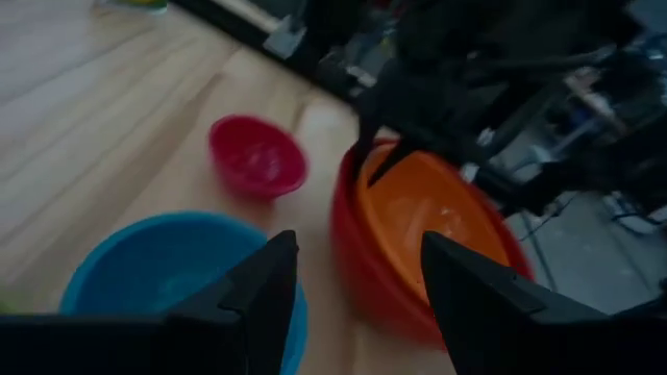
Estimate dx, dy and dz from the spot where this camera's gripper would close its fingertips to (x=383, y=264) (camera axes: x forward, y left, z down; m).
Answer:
(0.165, -0.028, 0.040)

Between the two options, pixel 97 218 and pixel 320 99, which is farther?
pixel 320 99

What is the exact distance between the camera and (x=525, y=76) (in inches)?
9.91

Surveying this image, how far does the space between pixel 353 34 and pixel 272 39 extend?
0.18 meters

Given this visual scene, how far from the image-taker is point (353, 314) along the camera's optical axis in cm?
37.2

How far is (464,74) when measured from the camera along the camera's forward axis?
265 millimetres

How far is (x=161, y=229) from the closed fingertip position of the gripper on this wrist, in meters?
0.21

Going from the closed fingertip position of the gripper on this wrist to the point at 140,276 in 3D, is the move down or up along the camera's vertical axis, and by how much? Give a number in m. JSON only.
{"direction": "down", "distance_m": 0.045}

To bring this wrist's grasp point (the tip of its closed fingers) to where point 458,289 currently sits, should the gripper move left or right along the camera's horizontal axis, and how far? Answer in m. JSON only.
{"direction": "right", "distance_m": 0.020}

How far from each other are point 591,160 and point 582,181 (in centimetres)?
4.6

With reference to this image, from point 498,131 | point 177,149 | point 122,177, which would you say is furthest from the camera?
point 498,131

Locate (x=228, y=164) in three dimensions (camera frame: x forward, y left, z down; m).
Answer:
(0.403, 0.128, -0.032)

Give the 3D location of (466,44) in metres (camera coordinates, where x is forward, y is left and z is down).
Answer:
(0.254, -0.099, -0.111)

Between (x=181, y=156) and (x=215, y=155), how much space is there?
0.07m

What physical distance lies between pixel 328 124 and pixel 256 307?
56.2 cm

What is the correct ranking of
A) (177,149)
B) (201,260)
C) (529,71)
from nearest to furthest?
(529,71) < (201,260) < (177,149)

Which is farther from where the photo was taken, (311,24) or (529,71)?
(311,24)

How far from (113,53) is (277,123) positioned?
23.6 cm

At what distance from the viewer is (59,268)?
10.30 inches

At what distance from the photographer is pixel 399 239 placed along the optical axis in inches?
15.62

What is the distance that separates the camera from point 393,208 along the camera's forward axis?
40.3 centimetres

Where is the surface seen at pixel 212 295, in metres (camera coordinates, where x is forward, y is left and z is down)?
(0.065, 0.024, 0.020)

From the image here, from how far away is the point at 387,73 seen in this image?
11.15 inches

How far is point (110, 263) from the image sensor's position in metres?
0.23

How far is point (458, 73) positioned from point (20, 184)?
1.245 ft

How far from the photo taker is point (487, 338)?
0.07 meters

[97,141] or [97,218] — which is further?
[97,141]
